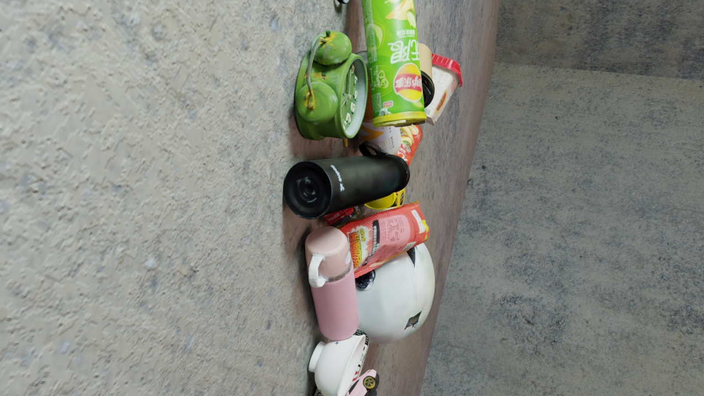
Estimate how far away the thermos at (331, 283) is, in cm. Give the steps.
Edge pixels: (324, 226), (340, 341)
Real span parallel to the image plane ~ 16.7 cm
Apparent span = sqrt((340 - 324)**2 + (341 - 226)**2) = 116 px
Focal length ~ 500 px
Depth = focal length * real span / apparent span = 500 * 16.7 / 116 = 72.0 cm
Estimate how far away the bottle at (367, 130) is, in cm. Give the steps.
Edge pixels: (356, 53), (398, 149)
Real span parallel to the image plane ~ 16.1 cm
Apparent span = sqrt((398 - 356)**2 + (149 - 53)**2) = 105 px
Depth = focal length * real span / apparent span = 500 * 16.1 / 105 = 76.7 cm
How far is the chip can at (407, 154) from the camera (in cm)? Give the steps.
Edge pixels: (419, 125), (381, 210)
Real span parallel to the image plane ~ 17.3 cm
Apparent span = sqrt((419 - 381)**2 + (210 - 125)**2) = 93 px
Depth = focal length * real span / apparent span = 500 * 17.3 / 93 = 93.0 cm
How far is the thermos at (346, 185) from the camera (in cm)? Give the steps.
Edge pixels: (283, 199), (405, 161)
Real span parallel to the image plane ~ 17.3 cm
Apparent span = sqrt((405 - 283)**2 + (199 - 161)**2) = 128 px
Depth = focal length * real span / apparent span = 500 * 17.3 / 128 = 67.6 cm
